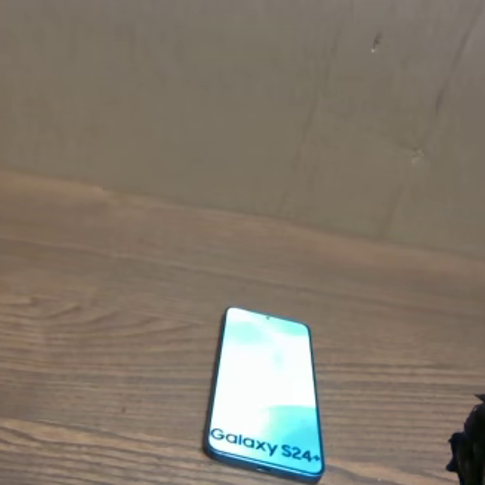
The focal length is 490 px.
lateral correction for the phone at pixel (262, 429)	right by 1.6 inches
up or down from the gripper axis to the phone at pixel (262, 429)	down
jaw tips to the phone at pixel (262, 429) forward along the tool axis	6.2 inches
